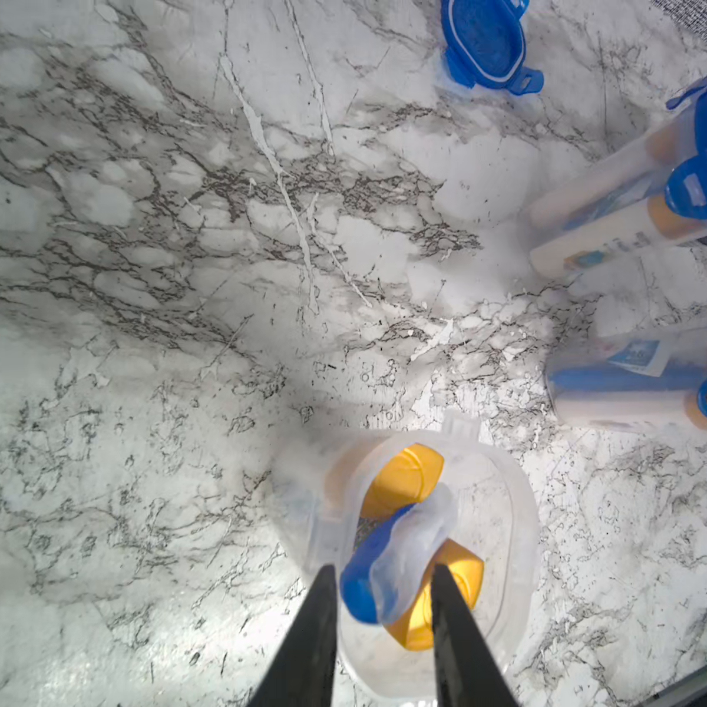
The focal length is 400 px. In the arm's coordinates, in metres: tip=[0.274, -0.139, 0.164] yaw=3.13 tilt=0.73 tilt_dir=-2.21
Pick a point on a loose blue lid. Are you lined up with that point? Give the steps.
Loose blue lid: at (486, 39)
Where the gripper would land if it went straight down: (255, 478)
Gap right in the picture ≈ 0.174 m
Gap up in the picture ≈ 0.320 m
Picture right, in the arm's axes = (cos(yaw), sin(yaw)) = (cos(3.13), sin(3.13)) = (-1.000, 0.012)
Picture up, in the arm's axes = (-sin(yaw), cos(yaw)) = (-0.012, -1.000)
Move = gap right × picture right + gap up × picture up = 0.174 × (-1.000, 0.012) + 0.320 × (-0.012, -1.000) = (-0.178, -0.318) m
Goal = tip + move = (0.274, -0.139) + (-0.178, -0.318) = (0.096, -0.457) m
Length of the move = √((-0.178)² + (-0.318)²) = 0.364 m
Lined up (within 0.02 m)? 0.364 ≥ 0.02, so no
